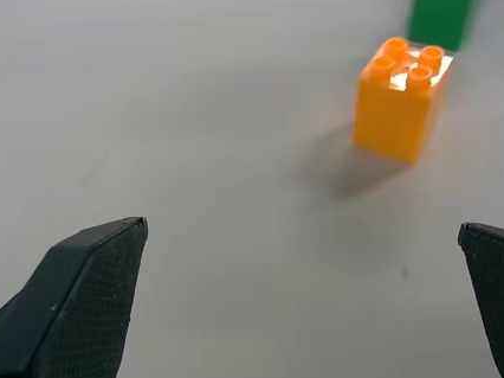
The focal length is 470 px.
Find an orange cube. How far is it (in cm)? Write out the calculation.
Position in the image: (402, 82)
Endpoints: (381, 153), (413, 46)
Span in the image = √((413 - 381)² + (153 - 46)²) = 112 px
Physical span ≈ 5.1 cm
Depth = focal length × physical span / span in the image = 470 × 5.1 / 112 = 21.4 cm
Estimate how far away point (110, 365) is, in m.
0.080
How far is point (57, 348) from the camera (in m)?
0.062
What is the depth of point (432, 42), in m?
0.271
